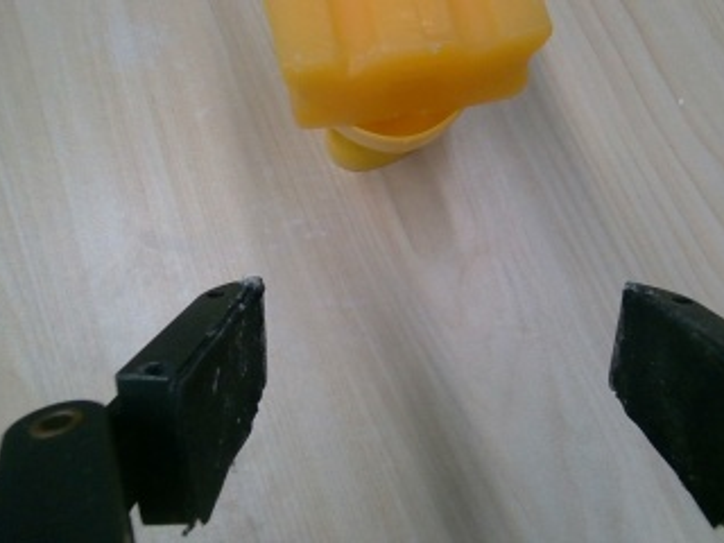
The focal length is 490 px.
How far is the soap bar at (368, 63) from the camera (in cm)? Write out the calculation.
Real span ≈ 6.3 cm
Edges: (281, 63), (526, 63)
Span in pixels = 526 - 281 = 245 px
Distance from the camera = focal length * real span / span in pixels = 490 * 6.3 / 245 = 12.6 cm
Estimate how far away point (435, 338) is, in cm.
18.9
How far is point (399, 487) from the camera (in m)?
0.176
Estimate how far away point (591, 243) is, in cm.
20.2
